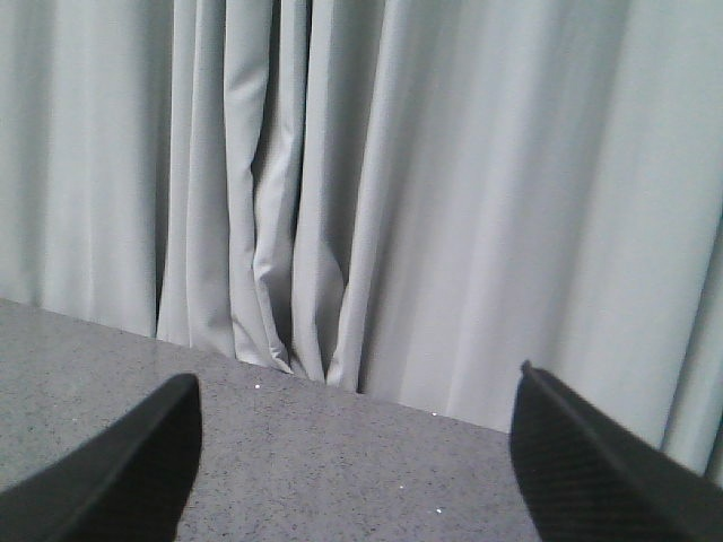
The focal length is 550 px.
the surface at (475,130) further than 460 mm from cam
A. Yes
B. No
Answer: A. Yes
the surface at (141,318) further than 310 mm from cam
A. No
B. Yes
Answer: B. Yes
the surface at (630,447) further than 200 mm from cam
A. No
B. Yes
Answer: A. No
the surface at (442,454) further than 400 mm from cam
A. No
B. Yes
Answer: B. Yes
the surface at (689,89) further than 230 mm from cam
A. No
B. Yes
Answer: B. Yes
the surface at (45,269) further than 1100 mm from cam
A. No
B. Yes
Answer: A. No
